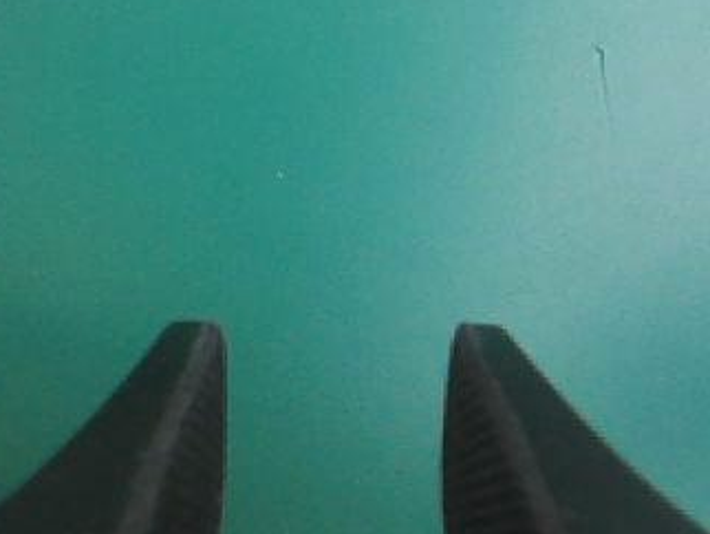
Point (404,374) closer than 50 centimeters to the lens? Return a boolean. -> true
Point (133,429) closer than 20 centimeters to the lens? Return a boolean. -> true
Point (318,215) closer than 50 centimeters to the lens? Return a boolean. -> true
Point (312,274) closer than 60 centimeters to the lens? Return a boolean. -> true
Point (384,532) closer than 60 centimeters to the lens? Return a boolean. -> true
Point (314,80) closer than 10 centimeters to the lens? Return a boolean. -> false
